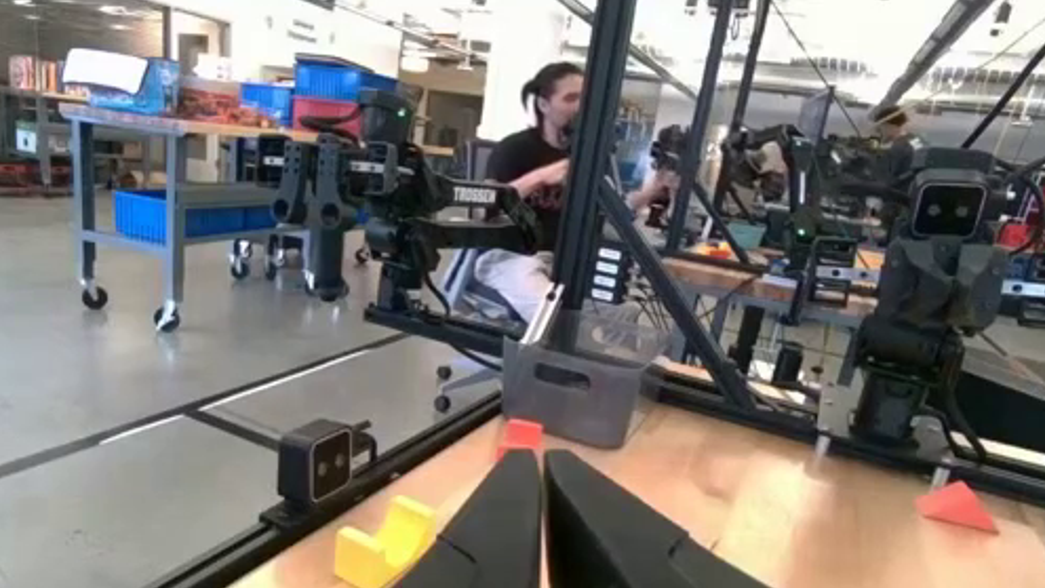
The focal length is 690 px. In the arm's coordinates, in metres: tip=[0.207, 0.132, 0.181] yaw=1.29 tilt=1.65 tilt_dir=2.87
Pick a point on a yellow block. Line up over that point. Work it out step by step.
Yellow block: pixel (376, 557)
Where the gripper would land: below the picture
Offset right in the picture ≈ -0.052 m
Offset up in the picture ≈ 0.248 m
Picture right, in the arm's axes = (cos(yaw), sin(yaw)) = (cos(1.29), sin(1.29)) = (0.277, 0.961)
Picture up, in the arm's axes = (-sin(yaw), cos(yaw)) = (-0.961, 0.277)
Move = offset right × picture right + offset up × picture up = -0.052 × (0.277, 0.961) + 0.248 × (-0.961, 0.277) = (-0.253, 0.019) m
Target = tip + move = (0.207, 0.132) + (-0.253, 0.019) = (-0.046, 0.151) m
Distance to move = √((-0.253)² + 0.019²) = 0.254 m
Lined up before the move (within 0.02 m)? 0.254 ≥ 0.02, so no
